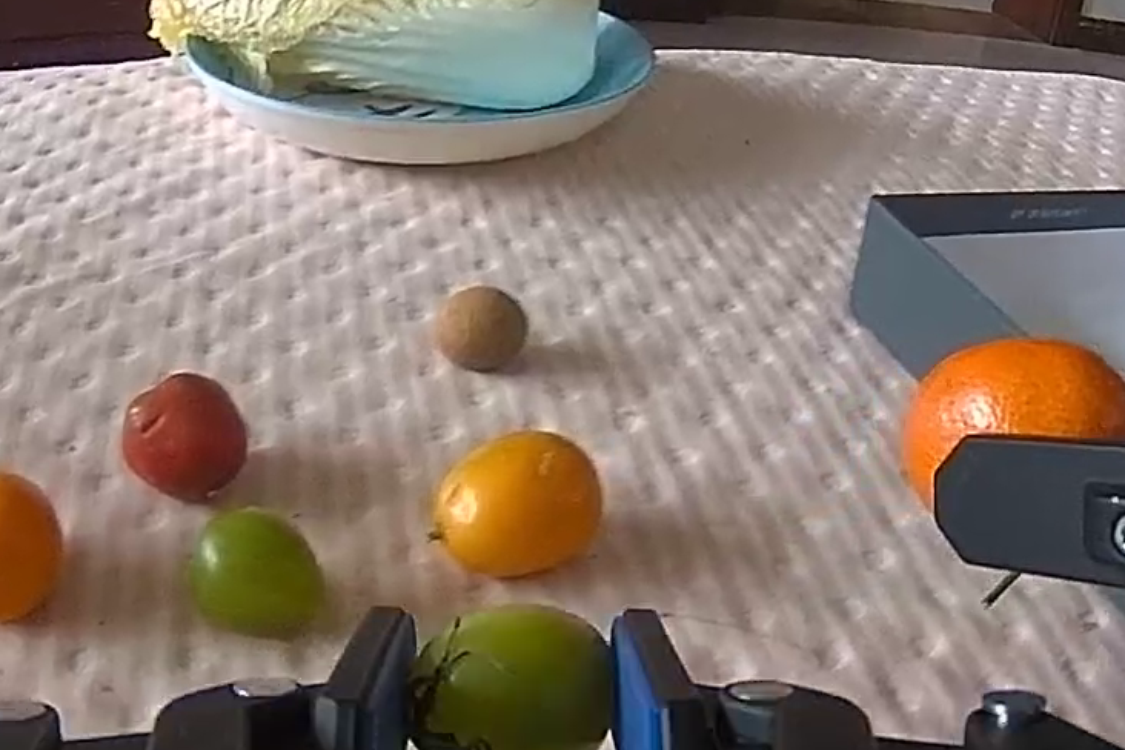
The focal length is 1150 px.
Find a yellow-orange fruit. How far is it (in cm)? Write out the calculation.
Pixel: (518, 501)
Edges: (431, 504), (604, 504)
Size in pixels = 604 - 431 = 173 px
True size ~ 3.9 cm
Distance = focal length * true size / size in pixels = 1150 * 3.9 / 173 = 25.9 cm
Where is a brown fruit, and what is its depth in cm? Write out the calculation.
Pixel: (483, 329)
Edges: (438, 308), (523, 351)
Size in pixels = sqrt((523 - 438)**2 + (351 - 308)**2) = 95 px
True size ~ 2.7 cm
Distance = focal length * true size / size in pixels = 1150 * 2.7 / 95 = 32.7 cm
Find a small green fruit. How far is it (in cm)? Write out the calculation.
Pixel: (252, 570)
Edges: (188, 574), (323, 574)
Size in pixels = 323 - 188 = 135 px
True size ~ 2.9 cm
Distance = focal length * true size / size in pixels = 1150 * 2.9 / 135 = 24.7 cm
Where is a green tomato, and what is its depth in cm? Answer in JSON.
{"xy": [518, 701], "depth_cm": 13.0}
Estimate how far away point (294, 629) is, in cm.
24.0
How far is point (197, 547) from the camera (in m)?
0.233
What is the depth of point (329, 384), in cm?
31.9
